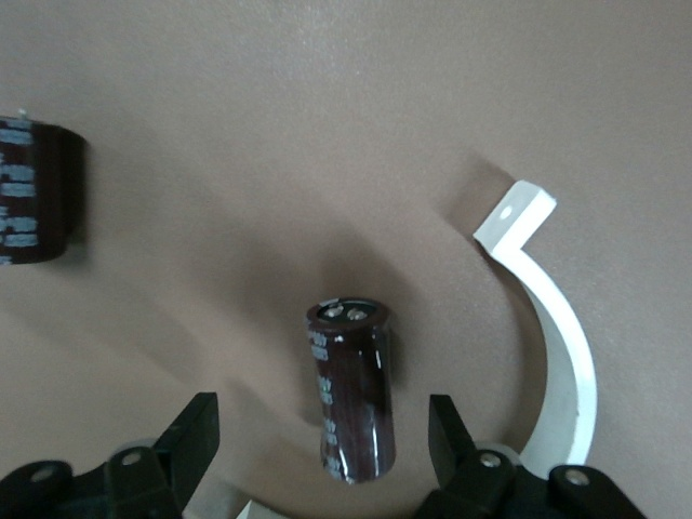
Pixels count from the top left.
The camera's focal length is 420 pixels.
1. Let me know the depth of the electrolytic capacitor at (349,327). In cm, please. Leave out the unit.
13.7
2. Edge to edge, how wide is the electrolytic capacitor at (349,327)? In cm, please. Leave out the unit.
2.4
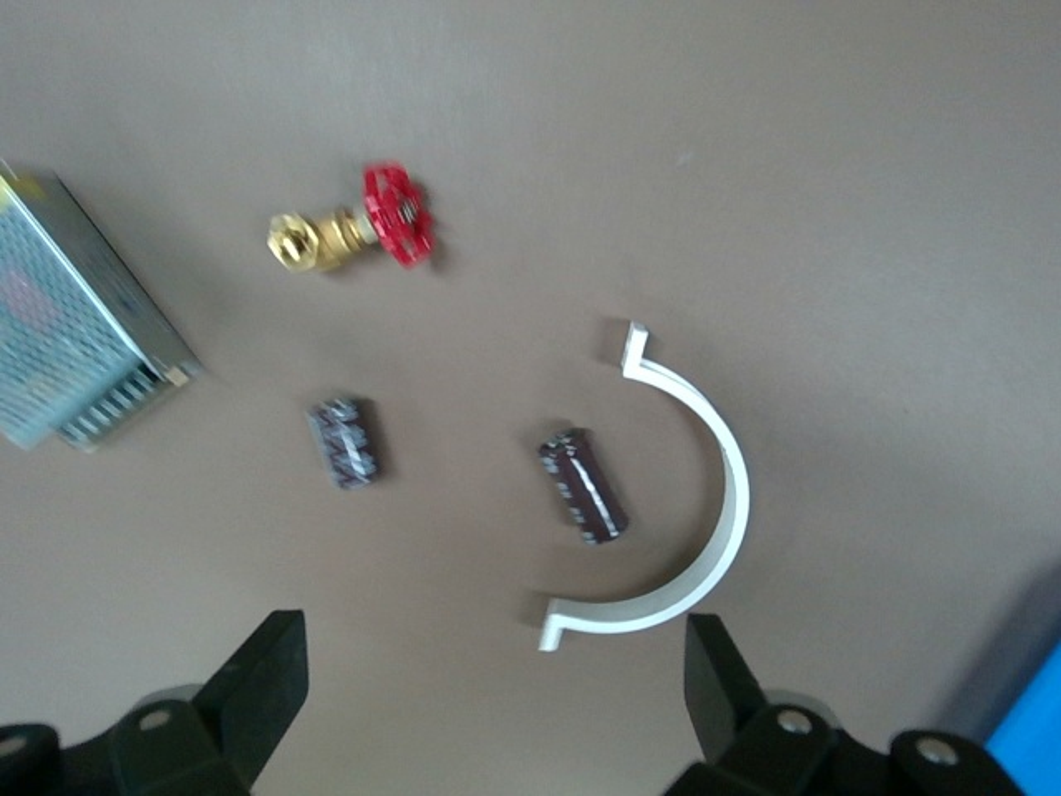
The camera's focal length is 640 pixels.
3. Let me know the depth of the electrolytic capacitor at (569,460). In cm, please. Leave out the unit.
35.3
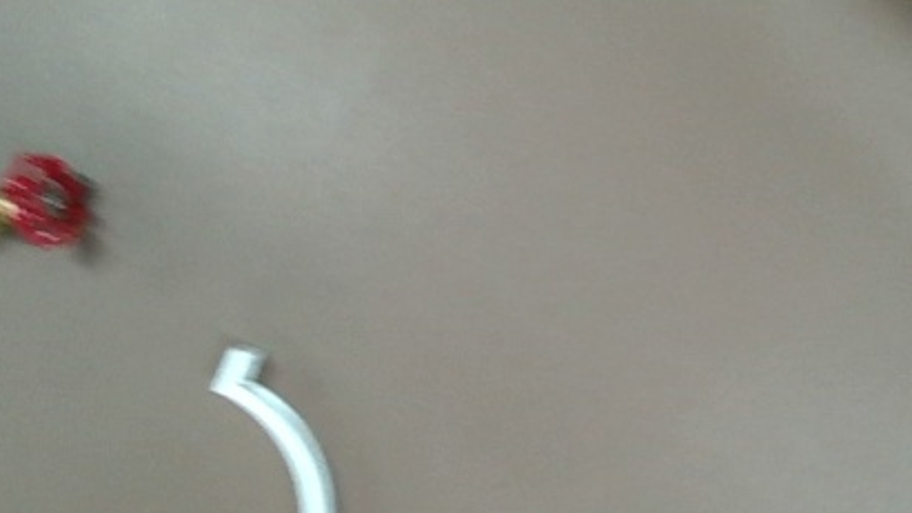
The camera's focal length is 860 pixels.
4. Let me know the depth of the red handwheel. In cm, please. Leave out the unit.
45.8
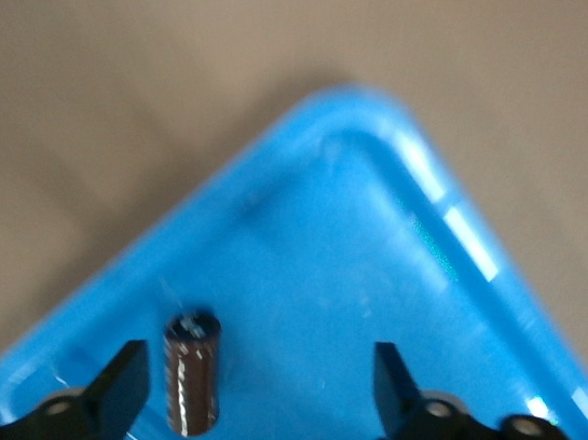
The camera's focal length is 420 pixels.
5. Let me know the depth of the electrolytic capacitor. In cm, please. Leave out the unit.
20.6
